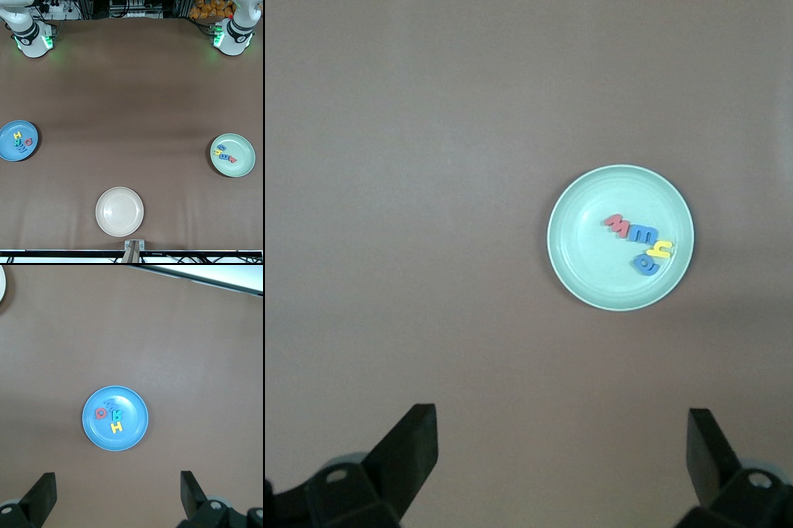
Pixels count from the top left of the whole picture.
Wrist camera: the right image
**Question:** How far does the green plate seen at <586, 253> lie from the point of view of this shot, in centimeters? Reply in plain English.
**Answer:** The green plate seen at <586, 253> appears at a camera distance of 60.5 centimetres.

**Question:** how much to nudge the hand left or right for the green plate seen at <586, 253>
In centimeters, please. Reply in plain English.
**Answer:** Measured left/right from the fingertips, the green plate seen at <586, 253> sits 0.5 centimetres right.

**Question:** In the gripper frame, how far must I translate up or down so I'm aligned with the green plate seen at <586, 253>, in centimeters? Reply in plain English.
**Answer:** Looking through the wrist camera, the vertical separation between the gripper's forward line and the green plate seen at <586, 253> is 4.5 centimetres up.

